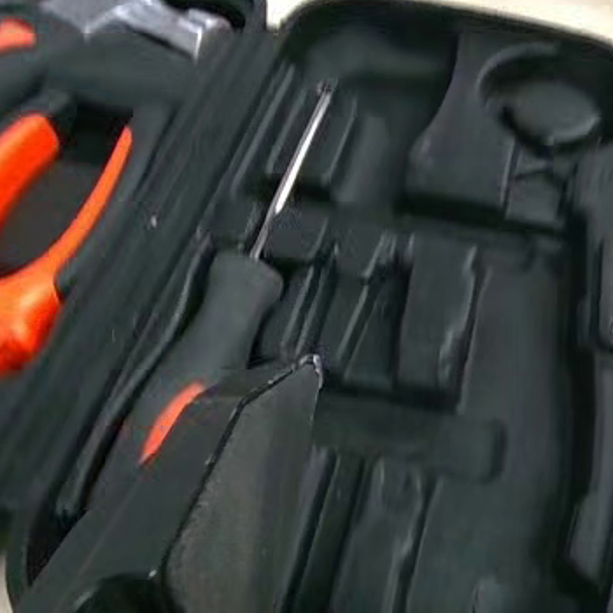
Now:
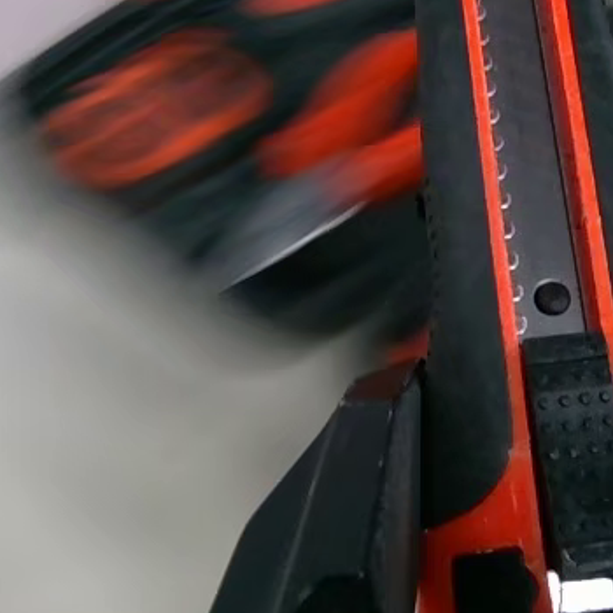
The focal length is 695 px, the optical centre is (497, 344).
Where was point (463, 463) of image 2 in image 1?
moved
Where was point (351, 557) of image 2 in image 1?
on the gripper
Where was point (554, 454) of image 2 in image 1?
moved
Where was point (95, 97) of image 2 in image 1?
out of view
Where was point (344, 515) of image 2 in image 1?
on the gripper
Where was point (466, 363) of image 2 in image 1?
moved
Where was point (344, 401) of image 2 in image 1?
on the gripper
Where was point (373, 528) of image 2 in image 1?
on the gripper
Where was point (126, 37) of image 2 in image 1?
out of view
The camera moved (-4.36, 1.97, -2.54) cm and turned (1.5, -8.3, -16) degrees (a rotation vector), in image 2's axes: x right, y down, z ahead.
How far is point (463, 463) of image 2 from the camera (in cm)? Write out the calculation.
Match in image 1: it moved, so can't triangulate
Depth ≈ 8.6 cm
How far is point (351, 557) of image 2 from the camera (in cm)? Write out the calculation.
Match in image 1: it moves with the camera, so can't triangulate
Depth ≈ 6.1 cm
